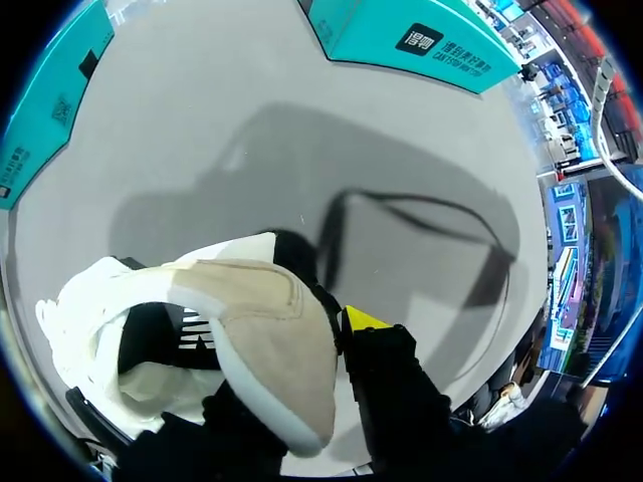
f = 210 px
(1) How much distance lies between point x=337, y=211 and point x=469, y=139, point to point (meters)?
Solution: 0.276
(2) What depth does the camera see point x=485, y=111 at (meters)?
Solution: 0.307
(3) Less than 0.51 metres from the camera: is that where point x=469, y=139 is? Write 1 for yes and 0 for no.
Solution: 1
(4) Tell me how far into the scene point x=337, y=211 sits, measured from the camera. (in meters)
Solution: 0.200
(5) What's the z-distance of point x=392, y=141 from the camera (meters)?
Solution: 0.224
